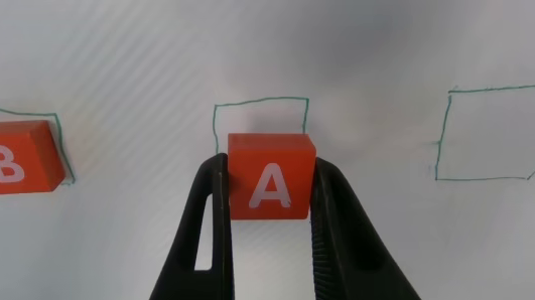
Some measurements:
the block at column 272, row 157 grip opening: 2.9 centimeters
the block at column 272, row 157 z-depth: 11.1 centimeters
